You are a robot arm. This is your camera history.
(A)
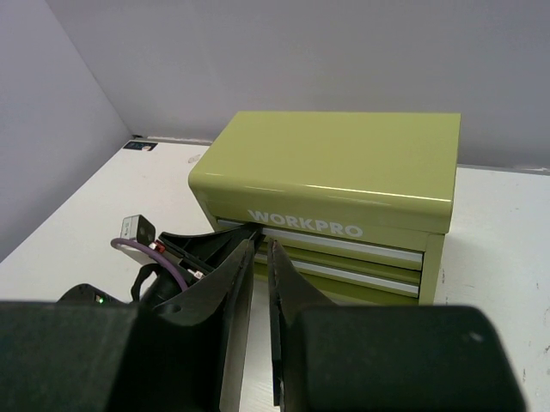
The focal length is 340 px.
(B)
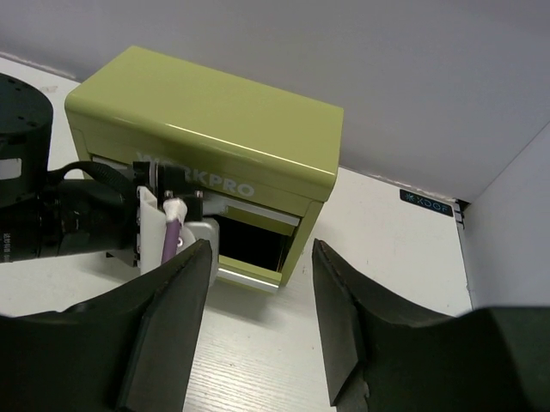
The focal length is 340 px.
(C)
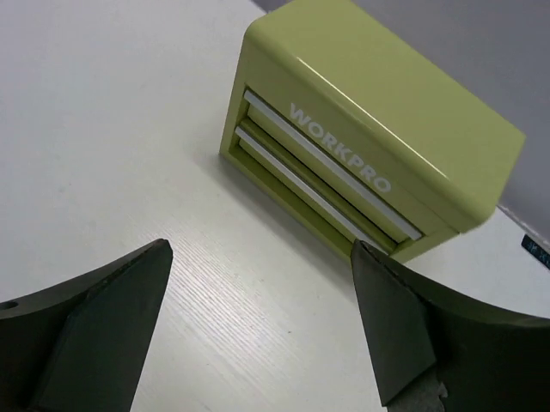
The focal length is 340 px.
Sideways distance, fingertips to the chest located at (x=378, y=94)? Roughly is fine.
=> Roughly 10cm to the right.
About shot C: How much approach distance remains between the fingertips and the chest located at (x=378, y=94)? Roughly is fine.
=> 20cm.
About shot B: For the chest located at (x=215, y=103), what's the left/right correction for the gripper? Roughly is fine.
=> Roughly 6cm to the left for the chest located at (x=215, y=103).
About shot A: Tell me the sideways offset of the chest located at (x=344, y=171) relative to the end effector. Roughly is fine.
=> Around 7cm to the right.
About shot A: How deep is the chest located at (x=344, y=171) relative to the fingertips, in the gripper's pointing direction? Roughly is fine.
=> That'd be 16cm.
